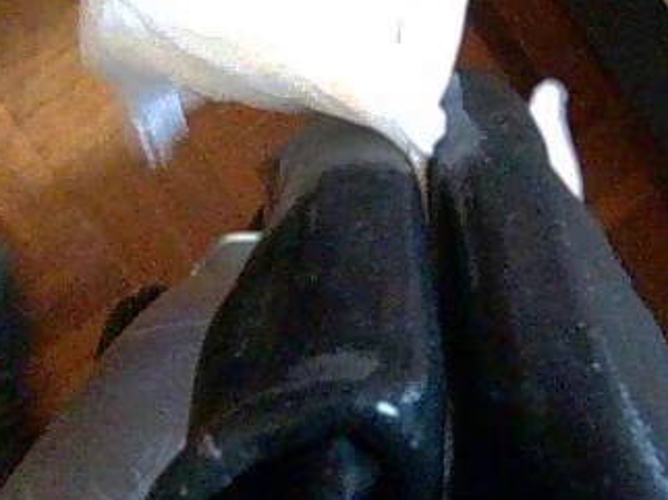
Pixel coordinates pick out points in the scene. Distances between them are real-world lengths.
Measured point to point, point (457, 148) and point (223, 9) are 0.028 meters apart.
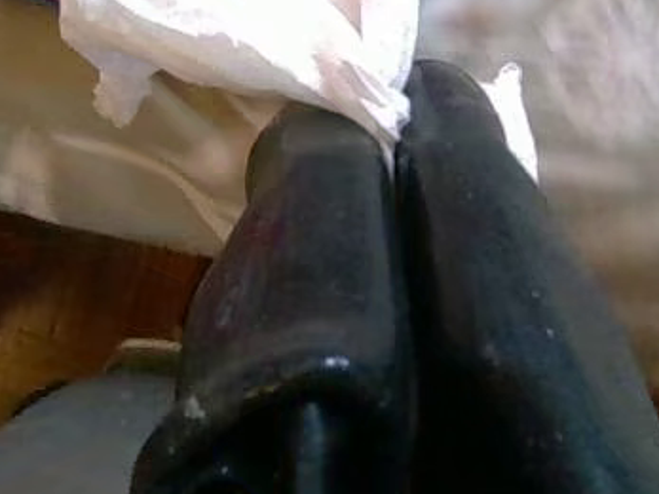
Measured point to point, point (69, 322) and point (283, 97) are 0.826 meters apart.
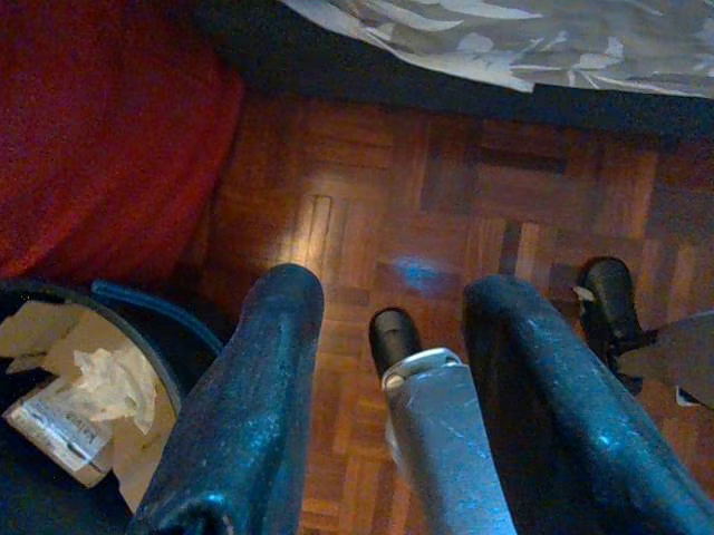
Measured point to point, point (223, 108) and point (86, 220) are 0.233 meters apart.
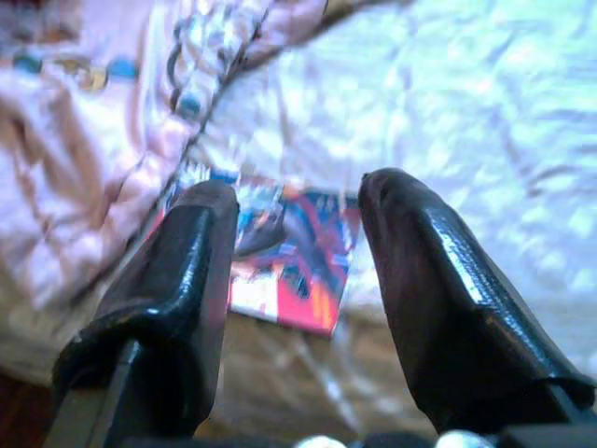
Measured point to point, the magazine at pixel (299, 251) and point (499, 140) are 0.287 meters apart.
